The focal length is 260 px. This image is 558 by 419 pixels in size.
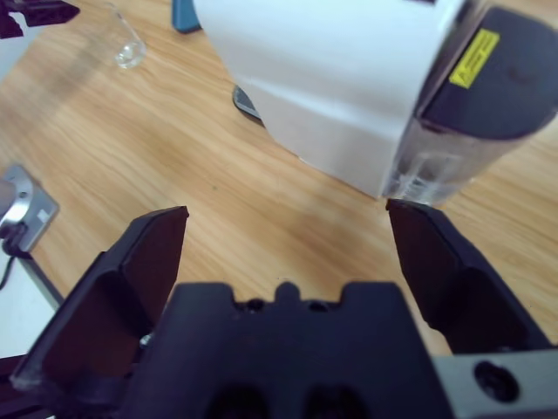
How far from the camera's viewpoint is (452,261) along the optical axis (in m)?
0.08

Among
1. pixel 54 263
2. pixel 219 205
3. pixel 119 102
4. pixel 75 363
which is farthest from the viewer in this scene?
pixel 119 102

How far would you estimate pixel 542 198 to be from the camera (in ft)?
0.92

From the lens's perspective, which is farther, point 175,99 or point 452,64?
point 175,99

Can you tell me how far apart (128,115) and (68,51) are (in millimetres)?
299

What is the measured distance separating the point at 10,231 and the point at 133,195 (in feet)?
0.86

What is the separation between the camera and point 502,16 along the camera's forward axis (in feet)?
0.54

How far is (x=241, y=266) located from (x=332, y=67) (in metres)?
0.25

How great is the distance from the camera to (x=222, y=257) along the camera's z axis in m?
0.35

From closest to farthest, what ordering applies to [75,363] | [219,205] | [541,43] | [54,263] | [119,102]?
[75,363]
[541,43]
[219,205]
[54,263]
[119,102]

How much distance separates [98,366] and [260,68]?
0.23 metres

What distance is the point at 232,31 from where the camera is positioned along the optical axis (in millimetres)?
206

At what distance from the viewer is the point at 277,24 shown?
6.85 inches

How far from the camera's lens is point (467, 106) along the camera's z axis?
157 millimetres

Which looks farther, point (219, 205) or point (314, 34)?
point (219, 205)

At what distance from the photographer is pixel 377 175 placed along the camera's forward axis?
0.861 ft

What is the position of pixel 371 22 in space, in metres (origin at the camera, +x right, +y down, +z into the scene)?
(0.047, -0.110, 0.141)

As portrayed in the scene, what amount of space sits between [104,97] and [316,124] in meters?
0.47

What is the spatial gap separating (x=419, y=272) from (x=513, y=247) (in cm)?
26.3

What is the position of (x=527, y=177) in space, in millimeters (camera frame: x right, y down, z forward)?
(273, -50, 288)

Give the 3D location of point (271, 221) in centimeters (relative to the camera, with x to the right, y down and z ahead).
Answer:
(-2.0, 0.0, 34.8)

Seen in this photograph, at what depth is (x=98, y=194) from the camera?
1.427 ft

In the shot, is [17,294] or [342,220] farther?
[17,294]
